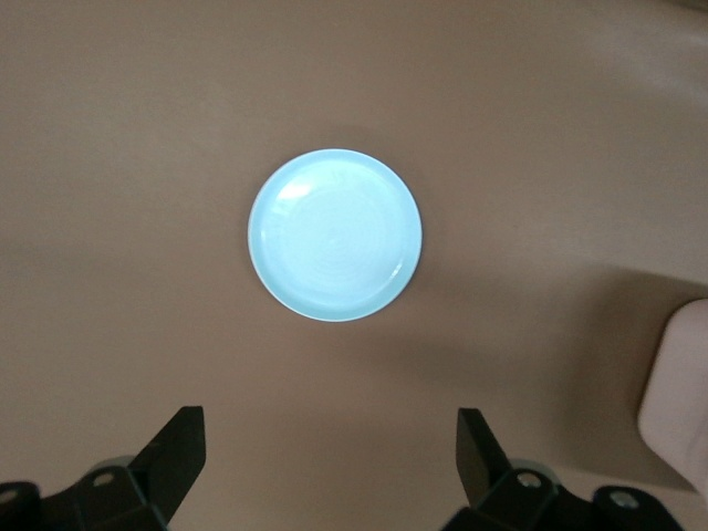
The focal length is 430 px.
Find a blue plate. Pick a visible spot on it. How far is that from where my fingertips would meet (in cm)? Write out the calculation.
Where the fingertips would meet: pixel (330, 432), depth ≈ 16.4 cm
Blue plate: pixel (334, 235), depth ≈ 47.4 cm
Ahead = object depth − fingertip depth = 47.4 − 16.4 = 31.0 cm
Right of the fingertips ≈ -1.5 cm
Down from the fingertips ≈ -10.1 cm
Distance = √(ahead² + right² + down²) = √(31.0² + (-1.5)² + (-10.1)²) = 32.6 cm
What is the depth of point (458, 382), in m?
0.508
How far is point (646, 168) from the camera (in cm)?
48.7
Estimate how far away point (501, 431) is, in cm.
51.8
